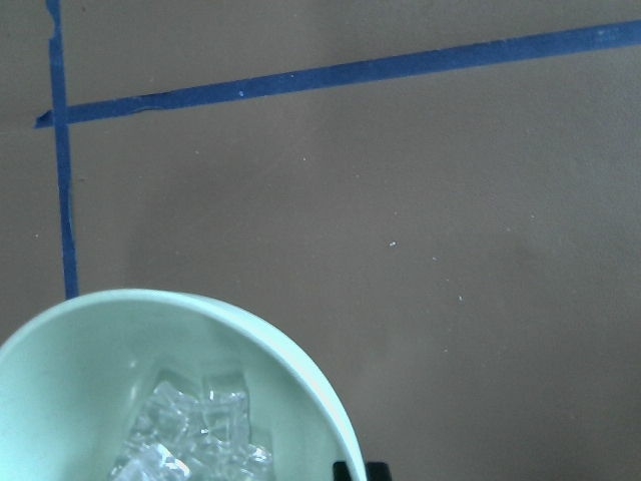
### Looking at this photo, what's the depth of the spot at column 602, row 31? Use cm.
It's roughly 19.5 cm from the lens.

### The spot at column 391, row 304 and the spot at column 61, row 249: distance? Use cm.
About 19.3 cm.

### Estimate the true distance between the spot at column 602, row 31 and the spot at column 396, row 157. Use cm.
About 10.0 cm.

### Under 10 cm from the camera, the spot at column 391, row 304?
No

### What is the distance between the camera and the spot at column 314, row 289? Use cm.
23.3 cm, roughly.

### What's the distance from my viewpoint to the spot at column 39, row 44? Use cm.
I'd say 26.8 cm.

